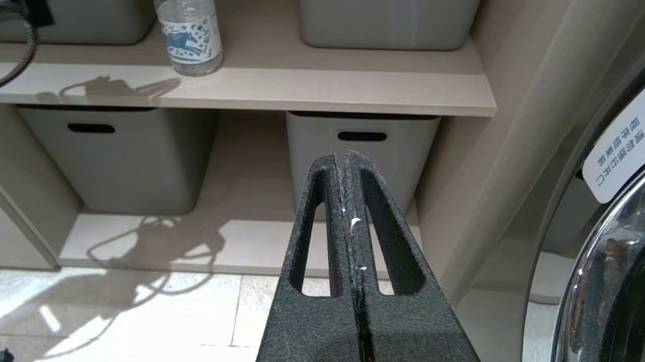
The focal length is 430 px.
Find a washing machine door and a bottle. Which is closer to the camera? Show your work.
Washing machine door: at (640, 283), depth ~ 31.8 cm
Bottle: at (183, 7), depth ~ 49.5 cm
Compare the depths: 31.8 < 49.5
Closer to the camera: washing machine door
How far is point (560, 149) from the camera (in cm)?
40.8
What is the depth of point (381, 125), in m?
0.686
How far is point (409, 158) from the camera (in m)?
0.751
